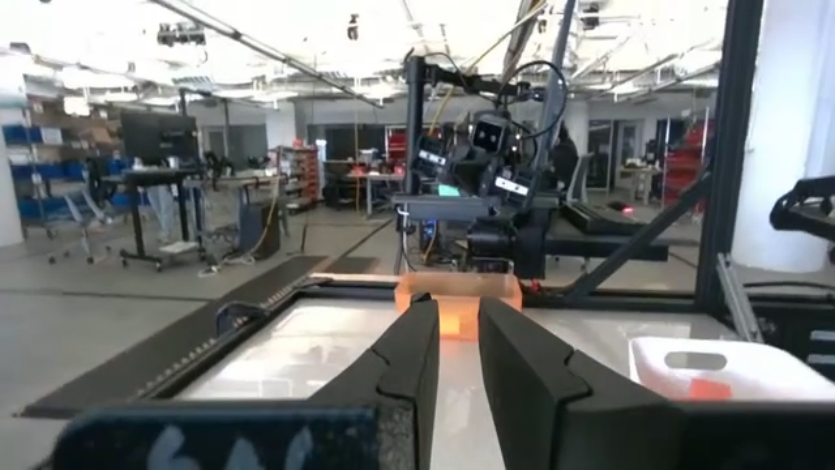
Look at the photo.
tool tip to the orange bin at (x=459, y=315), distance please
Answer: I'd put it at 40.3cm.
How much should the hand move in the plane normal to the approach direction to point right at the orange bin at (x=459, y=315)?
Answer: Move the gripper 3.5cm right and 20.2cm down.
